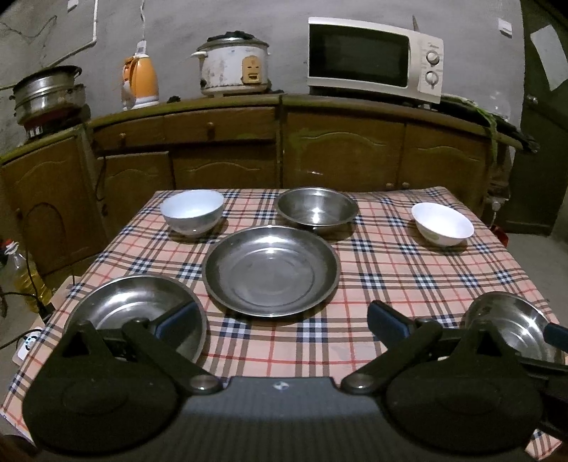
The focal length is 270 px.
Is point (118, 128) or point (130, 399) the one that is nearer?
point (130, 399)

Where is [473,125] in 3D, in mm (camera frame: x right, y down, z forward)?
(623, -382, 635)

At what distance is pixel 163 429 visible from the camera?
4.0 centimetres

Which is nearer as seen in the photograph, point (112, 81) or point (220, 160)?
point (220, 160)

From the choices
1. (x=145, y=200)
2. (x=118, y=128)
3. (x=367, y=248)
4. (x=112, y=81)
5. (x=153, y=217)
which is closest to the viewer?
(x=367, y=248)

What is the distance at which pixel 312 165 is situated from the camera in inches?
31.50

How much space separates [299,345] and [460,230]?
1.450 ft

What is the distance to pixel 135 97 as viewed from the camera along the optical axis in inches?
31.30

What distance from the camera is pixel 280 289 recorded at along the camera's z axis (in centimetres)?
39.4

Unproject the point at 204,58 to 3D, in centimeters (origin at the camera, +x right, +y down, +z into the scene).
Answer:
(-28.9, -67.7, 76.9)

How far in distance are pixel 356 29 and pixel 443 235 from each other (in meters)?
0.674

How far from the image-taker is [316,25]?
0.613 m

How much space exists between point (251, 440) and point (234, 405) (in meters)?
0.011

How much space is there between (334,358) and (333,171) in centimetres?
63.1

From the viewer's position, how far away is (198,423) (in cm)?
4.4

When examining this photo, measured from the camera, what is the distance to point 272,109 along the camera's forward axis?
0.700 meters

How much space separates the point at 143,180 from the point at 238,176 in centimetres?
37.2

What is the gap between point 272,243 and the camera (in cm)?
47.3

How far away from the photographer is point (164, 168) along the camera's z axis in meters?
0.838

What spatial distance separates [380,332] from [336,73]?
825 millimetres

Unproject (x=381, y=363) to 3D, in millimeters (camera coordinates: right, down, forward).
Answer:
(29, 35, 68)

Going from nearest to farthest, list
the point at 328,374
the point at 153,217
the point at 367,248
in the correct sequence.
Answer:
1. the point at 328,374
2. the point at 367,248
3. the point at 153,217

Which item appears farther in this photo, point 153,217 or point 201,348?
point 153,217
